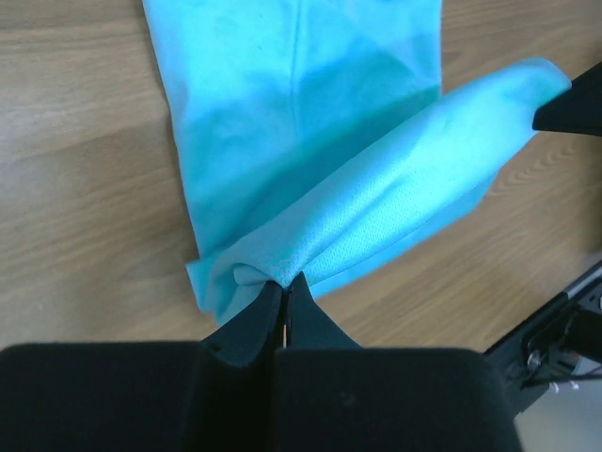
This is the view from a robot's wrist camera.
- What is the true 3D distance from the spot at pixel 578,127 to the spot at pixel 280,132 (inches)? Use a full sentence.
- The Euclidean distance from the spot at pixel 578,127 to the spot at pixel 280,132 measures 7.0 inches.
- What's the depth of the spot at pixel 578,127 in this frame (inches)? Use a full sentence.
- The z-distance from the camera to the spot at pixel 578,127 is 8.3 inches.
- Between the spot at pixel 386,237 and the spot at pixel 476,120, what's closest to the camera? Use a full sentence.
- The spot at pixel 386,237 and the spot at pixel 476,120 differ in depth, and the closer of them is the spot at pixel 386,237.
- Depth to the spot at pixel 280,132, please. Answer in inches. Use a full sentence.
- The spot at pixel 280,132 is at a depth of 9.7 inches.
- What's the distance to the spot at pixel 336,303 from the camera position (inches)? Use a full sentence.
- Seen from the camera, the spot at pixel 336,303 lies at a depth of 11.8 inches.
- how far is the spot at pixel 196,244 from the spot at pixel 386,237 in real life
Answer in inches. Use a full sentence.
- Going straight from the spot at pixel 386,237 to the spot at pixel 196,244 covers 5.0 inches.
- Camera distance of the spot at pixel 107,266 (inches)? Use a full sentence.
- In camera coordinates, the spot at pixel 107,266 has a depth of 8.3 inches.
